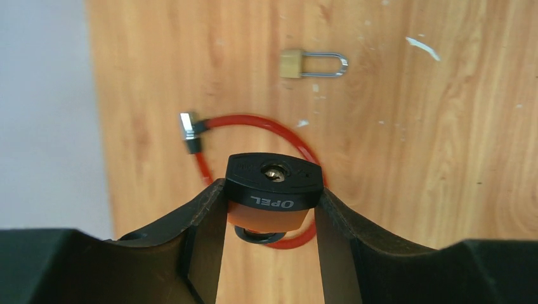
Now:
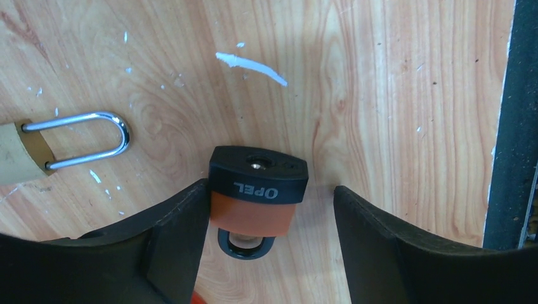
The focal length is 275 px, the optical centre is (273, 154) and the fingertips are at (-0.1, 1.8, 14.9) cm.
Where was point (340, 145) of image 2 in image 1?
[459, 104]
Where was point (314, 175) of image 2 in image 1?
[435, 119]
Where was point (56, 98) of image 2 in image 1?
[321, 43]
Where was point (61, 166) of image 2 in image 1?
[306, 75]
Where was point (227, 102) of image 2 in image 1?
[401, 63]
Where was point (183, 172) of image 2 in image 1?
[359, 97]
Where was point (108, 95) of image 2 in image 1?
[345, 47]
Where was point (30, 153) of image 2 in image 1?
[299, 65]
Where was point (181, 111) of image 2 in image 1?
[376, 63]
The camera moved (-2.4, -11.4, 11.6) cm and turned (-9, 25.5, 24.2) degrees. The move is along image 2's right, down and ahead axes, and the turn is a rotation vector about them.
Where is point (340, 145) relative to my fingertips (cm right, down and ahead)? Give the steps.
In image 1: (459, 104)
Lens distortion: small
Without the rotation = (459, 104) rotated by (9, -25.5, -24.2) degrees = (283, 28)
Shift in y = 28 - 145 = -117 px
Pixels from centre = 28 - 154 = -126 px
Depth = (focal length * move down - pixels from centre * move ahead) / shift = (275 * (-11.4) - (-126) * 11.6) / (-117) = (-3135 - (-1461.6)) / (-117) = -1673.4 / (-117) = 14.3 cm
Right of the camera = (x - centre x) * depth / focal length = (340 - 273) * 14.3 / 275 = 3.5 cm
Down from the camera = (y - centre y) * depth / focal length = (145 - 154) * 14.3 / 275 = -0.5 cm
From the fingertips = (right, down, depth) - fingertips = (3.5, -0.5, 14.3) - (-0.1, 1.8, 14.9) = (3.6, -2.3, -0.6) cm
Is that point where the fingertips would close? no
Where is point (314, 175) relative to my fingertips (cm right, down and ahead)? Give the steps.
In image 1: (435, 119)
Lens distortion: small
Without the rotation = (435, 119) rotated by (9, -25.5, -24.2) degrees = (270, 47)
Shift in y = 47 - 175 = -128 px
Pixels from centre = 47 - 154 = -107 px
Depth = (focal length * move down - pixels from centre * move ahead) / shift = (275 * (-11.4) - (-107) * 11.6) / (-128) = (-3135 - (-1241.2)) / (-128) = -1893.8 / (-128) = 14.8 cm
Right of the camera = (x - centre x) * depth / focal length = (314 - 273) * 14.8 / 275 = 2.2 cm
Down from the camera = (y - centre y) * depth / focal length = (175 - 154) * 14.8 / 275 = 1.1 cm
From the fingertips = (right, down, depth) - fingertips = (2.2, 1.1, 14.8) - (-0.1, 1.8, 14.9) = (2.3, -0.7, -0.1) cm
Is that point where the fingertips would close? maybe
